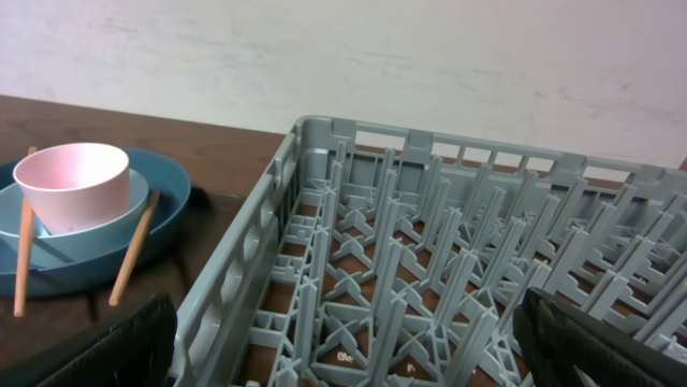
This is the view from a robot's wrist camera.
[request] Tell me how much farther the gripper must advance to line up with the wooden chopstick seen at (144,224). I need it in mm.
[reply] ~175 millimeters
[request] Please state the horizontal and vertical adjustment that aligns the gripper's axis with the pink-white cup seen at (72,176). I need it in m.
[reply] 0.232 meters left / 0.041 meters down
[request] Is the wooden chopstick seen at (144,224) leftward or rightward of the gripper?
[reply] left
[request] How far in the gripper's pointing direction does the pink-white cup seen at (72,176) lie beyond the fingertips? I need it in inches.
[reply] ~8.0 inches
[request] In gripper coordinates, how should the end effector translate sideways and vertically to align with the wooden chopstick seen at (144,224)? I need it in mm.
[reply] 162 millimeters left / 71 millimeters down
